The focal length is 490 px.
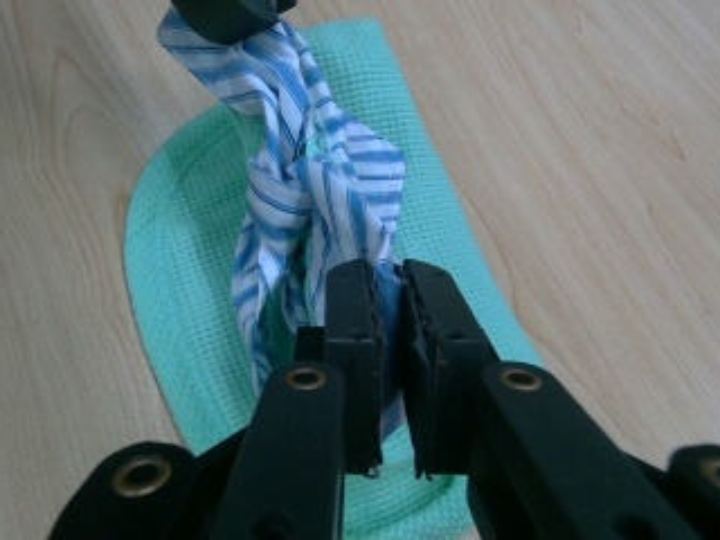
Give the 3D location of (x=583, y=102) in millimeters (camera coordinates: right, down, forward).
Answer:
(124, -93, 274)

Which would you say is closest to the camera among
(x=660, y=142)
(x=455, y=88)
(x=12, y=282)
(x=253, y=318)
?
(x=253, y=318)

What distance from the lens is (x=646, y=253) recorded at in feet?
0.773

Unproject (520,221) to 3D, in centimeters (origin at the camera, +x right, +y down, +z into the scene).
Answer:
(7.2, -2.2, 22.1)

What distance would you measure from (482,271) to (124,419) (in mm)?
128

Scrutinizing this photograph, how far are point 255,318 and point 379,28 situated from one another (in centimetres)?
14.1

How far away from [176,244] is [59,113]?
71 millimetres

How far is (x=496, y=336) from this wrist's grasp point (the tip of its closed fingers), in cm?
7.1

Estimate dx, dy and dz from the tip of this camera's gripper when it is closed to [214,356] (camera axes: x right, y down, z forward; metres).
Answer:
(-0.051, 0.021, 0.042)

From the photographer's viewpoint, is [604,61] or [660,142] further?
[604,61]

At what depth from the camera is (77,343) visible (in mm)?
147

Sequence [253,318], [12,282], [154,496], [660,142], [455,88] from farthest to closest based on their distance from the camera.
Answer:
1. [660,142]
2. [455,88]
3. [12,282]
4. [253,318]
5. [154,496]

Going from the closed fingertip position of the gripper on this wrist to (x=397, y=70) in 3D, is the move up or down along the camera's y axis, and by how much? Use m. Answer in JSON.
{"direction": "up", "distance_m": 0.084}

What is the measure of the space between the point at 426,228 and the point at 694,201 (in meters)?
0.173

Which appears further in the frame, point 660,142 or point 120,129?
point 660,142

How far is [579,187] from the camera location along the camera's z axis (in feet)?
0.794

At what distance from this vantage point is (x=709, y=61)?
332 mm

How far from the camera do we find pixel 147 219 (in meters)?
0.170

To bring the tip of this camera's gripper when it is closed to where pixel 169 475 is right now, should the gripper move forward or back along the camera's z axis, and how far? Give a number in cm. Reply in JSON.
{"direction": "back", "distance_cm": 5.9}

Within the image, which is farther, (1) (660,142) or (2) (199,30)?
(1) (660,142)

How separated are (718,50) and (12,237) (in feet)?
1.406

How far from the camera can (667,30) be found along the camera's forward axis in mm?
334

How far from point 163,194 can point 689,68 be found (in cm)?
33.5

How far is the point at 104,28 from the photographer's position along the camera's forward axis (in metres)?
0.203

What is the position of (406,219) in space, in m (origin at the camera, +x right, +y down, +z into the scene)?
(0.017, -0.019, 0.183)

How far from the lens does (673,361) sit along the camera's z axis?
0.212 metres

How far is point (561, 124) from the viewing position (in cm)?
25.9
